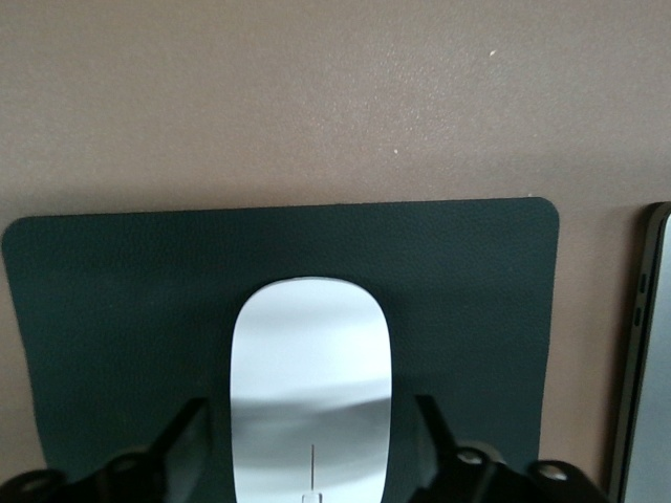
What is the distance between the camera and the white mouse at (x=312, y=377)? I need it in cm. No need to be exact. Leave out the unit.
15
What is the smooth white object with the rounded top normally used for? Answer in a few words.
Moving a computer's cursor
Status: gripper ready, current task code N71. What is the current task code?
N71
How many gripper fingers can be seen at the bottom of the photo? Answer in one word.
Two
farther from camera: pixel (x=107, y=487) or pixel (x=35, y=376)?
pixel (x=35, y=376)
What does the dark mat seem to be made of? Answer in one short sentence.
It looks like leather or a leather-like material.
